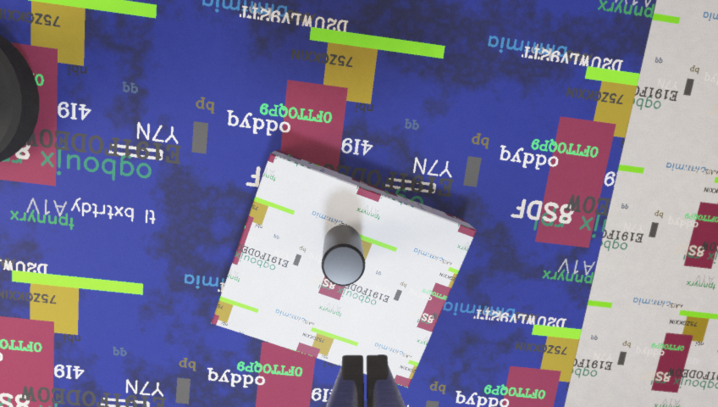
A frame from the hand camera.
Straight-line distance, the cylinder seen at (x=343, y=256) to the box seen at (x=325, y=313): 7 centimetres.
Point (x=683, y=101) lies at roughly 104 centimetres from the camera.
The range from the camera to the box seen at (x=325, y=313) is 30 centimetres.
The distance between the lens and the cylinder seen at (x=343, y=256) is 25 centimetres.
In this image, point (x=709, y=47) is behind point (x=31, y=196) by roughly 72 centimetres.
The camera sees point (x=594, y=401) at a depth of 117 centimetres.
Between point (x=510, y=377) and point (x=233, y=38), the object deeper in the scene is point (x=510, y=377).
